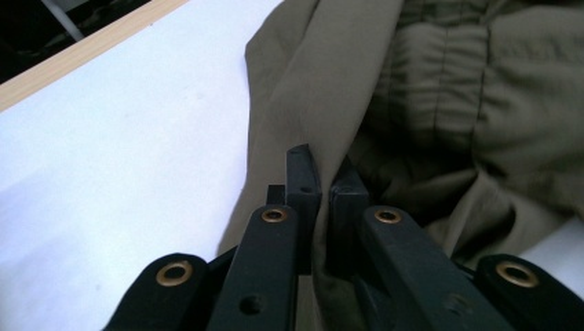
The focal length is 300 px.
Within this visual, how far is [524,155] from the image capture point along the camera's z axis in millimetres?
133

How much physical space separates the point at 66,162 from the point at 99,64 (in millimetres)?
121

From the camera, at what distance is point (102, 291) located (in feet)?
0.558

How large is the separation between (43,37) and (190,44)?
1554 millimetres

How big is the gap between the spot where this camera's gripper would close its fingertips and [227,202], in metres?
0.093

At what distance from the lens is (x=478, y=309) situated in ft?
0.150

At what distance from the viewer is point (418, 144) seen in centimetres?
16.2

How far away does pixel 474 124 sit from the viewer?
146mm

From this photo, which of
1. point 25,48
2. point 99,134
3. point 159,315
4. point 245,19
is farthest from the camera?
point 25,48

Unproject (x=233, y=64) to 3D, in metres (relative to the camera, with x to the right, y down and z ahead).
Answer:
(-0.052, -0.090, 0.266)

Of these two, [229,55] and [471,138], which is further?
[229,55]

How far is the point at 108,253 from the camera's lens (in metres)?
0.183

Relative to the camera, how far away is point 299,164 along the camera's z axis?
0.098m

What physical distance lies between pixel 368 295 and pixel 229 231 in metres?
0.117

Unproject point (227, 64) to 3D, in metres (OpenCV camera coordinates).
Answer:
(-0.057, -0.091, 0.267)

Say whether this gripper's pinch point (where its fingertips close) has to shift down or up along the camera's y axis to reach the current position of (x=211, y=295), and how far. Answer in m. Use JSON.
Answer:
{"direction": "down", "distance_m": 0.019}

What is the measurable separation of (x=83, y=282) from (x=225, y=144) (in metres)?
0.120

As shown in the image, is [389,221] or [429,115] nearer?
[389,221]

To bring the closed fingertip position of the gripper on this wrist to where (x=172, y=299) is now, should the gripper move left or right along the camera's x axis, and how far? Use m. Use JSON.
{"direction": "left", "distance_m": 0.030}

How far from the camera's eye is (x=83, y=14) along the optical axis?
1.489 m

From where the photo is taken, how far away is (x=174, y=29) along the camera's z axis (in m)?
0.312

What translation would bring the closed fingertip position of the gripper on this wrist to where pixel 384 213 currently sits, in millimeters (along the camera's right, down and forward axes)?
(14, 4, -38)

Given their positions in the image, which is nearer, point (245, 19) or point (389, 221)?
point (389, 221)

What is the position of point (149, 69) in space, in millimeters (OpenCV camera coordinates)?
(-135, -90, 280)

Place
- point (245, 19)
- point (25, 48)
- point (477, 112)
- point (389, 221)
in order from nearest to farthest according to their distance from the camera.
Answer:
1. point (389, 221)
2. point (477, 112)
3. point (245, 19)
4. point (25, 48)

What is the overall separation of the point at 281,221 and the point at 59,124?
275 millimetres

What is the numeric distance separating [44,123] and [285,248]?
0.976 feet
